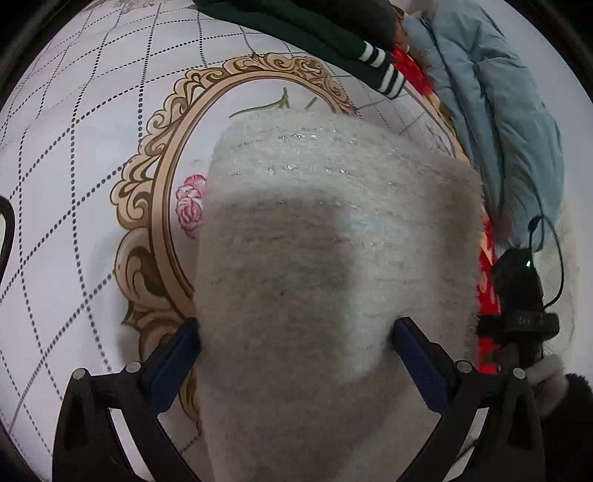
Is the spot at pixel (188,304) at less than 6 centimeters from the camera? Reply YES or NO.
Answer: NO
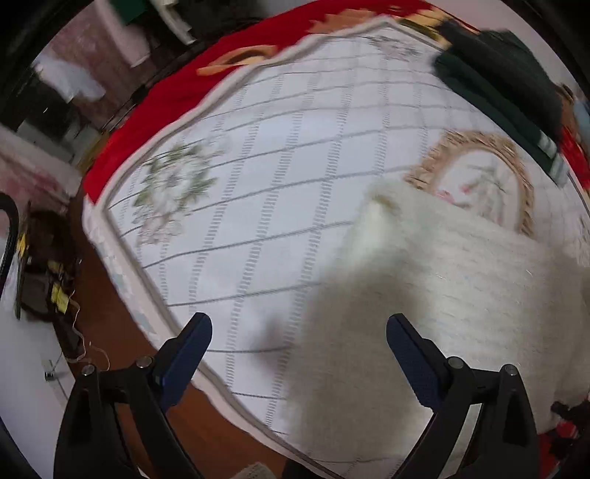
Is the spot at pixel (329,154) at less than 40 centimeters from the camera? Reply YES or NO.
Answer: YES
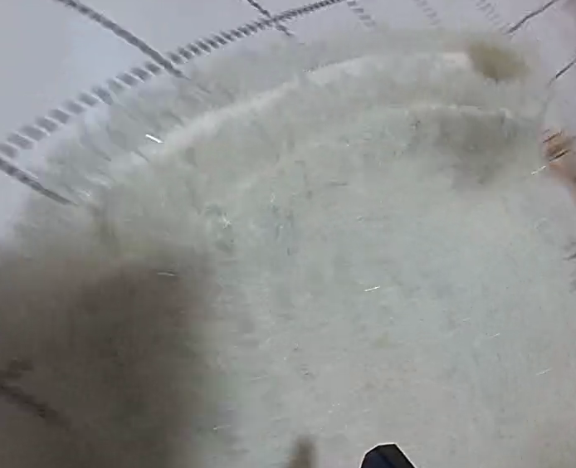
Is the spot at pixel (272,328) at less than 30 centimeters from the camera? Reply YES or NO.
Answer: YES
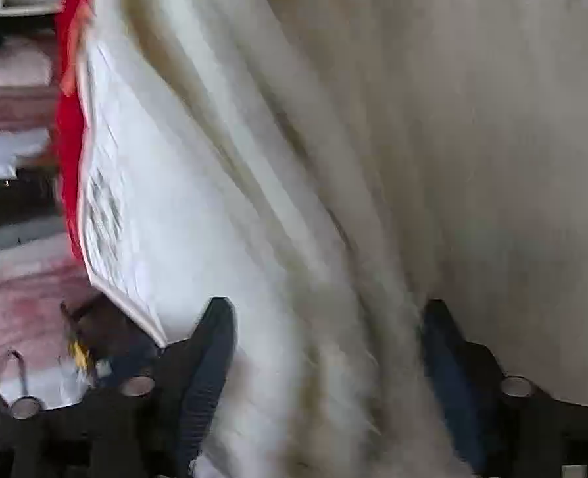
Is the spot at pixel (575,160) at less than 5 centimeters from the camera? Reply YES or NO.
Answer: NO
